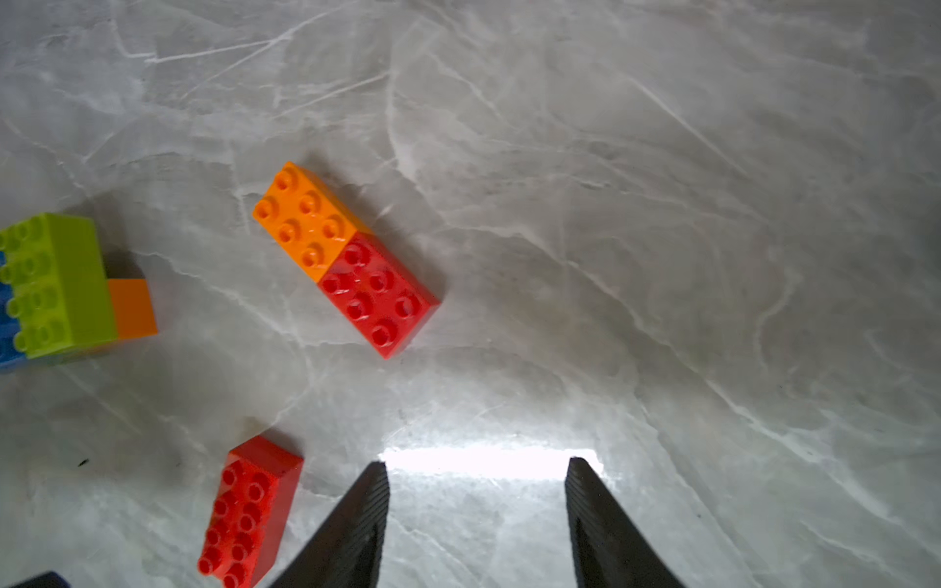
**Question:** Forward distance along the gripper's pointing direction, fingertips to the red block located at 262,470? Answer in centimeters. No need to be exact.
**Answer:** About 5cm along the axis.

**Question:** In the wrist cam view, is the small orange plastic brick located at 302,213 up or down from where the gripper points, and by how much? Answer in centimeters. No need to be exact.
**Answer:** Moving 5cm up aligns it.

**Question:** how do i move the hand so it points straight at the green brick located at 76,315, left/right and up/down
Answer in centimeters. No need to be exact.
**Answer:** 20cm left and 0cm up to line up with the green brick located at 76,315.

**Question:** Does the end effector need a leftward or rightward shift to align with the red block located at 262,470?
**Answer:** Pretty sure it's left.

**Question:** how far in front of the tool tip is the green brick located at 76,315, along the approach
Answer in centimeters. No need to be exact.
**Answer:** Something like 8cm.

